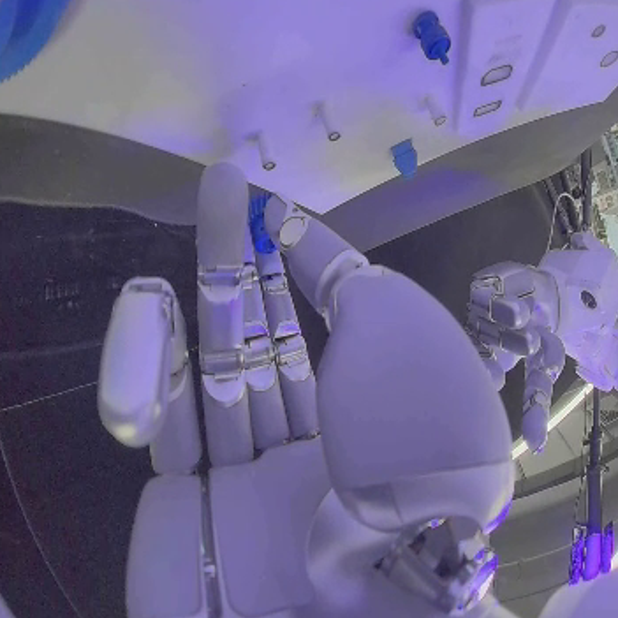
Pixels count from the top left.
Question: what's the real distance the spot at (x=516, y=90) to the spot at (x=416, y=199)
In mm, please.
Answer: It comes to 244 mm.

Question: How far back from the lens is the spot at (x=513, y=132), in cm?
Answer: Its depth is about 17.3 cm.

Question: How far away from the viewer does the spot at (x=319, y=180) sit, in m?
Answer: It's roughly 0.209 m from the lens.

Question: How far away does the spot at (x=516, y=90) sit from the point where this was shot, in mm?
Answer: Roughly 103 mm.

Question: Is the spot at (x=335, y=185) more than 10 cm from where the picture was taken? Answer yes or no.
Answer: Yes.

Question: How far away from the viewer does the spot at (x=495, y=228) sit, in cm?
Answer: About 52.0 cm from the camera.

